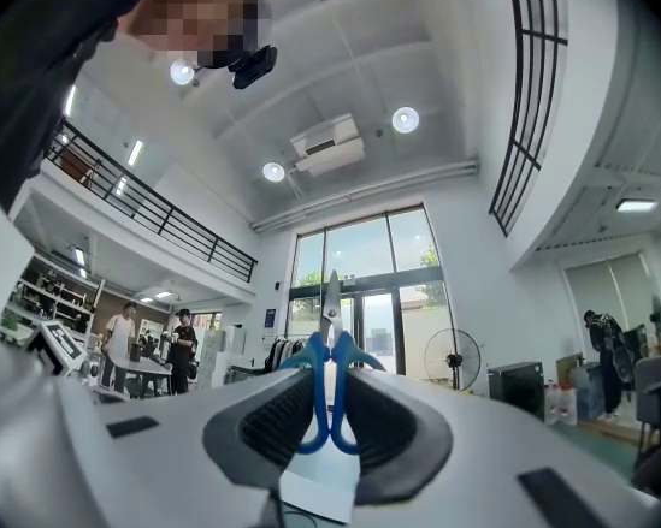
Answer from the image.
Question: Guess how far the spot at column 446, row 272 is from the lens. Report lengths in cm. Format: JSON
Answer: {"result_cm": 312.7}

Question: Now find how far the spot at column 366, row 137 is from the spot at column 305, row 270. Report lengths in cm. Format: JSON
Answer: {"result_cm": 377.6}

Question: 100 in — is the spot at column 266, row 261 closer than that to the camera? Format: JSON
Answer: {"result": false}

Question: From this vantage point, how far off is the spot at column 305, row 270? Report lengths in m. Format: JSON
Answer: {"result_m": 4.835}

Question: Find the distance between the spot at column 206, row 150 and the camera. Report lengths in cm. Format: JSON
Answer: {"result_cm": 400.7}

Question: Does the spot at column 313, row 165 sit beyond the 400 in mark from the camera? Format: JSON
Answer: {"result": false}

